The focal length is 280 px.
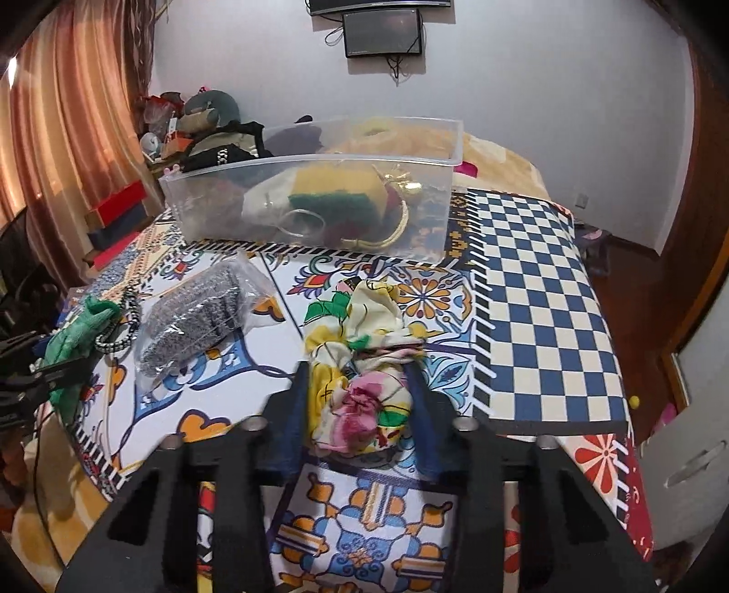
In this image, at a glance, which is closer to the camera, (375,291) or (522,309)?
(375,291)

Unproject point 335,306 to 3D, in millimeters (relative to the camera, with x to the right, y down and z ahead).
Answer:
(-9, 1, 120)

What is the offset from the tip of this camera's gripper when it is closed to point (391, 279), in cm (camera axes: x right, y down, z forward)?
(2.2, -5.1, 4.9)

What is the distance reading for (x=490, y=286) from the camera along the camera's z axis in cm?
16.6

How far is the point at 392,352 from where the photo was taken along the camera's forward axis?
0.108m

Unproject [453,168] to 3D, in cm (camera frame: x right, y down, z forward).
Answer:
(5.1, -7.0, 13.0)

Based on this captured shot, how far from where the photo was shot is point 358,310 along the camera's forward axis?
115 millimetres

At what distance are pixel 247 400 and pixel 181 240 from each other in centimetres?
23.2

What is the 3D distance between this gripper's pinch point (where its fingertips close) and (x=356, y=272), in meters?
0.080

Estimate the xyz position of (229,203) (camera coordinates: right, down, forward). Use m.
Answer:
(-0.103, -0.081, 0.204)

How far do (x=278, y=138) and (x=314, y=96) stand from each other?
1.405 meters

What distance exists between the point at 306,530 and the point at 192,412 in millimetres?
84

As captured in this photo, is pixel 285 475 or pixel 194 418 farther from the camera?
pixel 194 418

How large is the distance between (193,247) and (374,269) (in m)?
0.191

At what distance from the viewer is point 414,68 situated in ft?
3.511

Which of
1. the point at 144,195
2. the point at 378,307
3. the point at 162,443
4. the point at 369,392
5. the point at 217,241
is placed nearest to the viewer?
the point at 162,443

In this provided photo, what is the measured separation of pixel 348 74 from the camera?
46.17 inches

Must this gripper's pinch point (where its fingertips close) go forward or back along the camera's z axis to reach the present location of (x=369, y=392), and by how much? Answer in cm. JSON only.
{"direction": "back", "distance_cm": 3.4}

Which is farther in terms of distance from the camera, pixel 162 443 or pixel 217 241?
pixel 217 241

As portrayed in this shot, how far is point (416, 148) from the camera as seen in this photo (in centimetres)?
26.2

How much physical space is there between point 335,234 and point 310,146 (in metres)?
0.178

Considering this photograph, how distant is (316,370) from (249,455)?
46 mm

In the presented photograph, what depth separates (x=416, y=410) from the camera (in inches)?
3.47

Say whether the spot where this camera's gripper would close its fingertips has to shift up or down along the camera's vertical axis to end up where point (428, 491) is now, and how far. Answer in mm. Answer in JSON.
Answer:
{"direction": "down", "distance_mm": 37}

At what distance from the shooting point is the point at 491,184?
603mm

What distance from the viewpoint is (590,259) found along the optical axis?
1.081 meters

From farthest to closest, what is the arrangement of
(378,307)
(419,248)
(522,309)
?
1. (419,248)
2. (522,309)
3. (378,307)
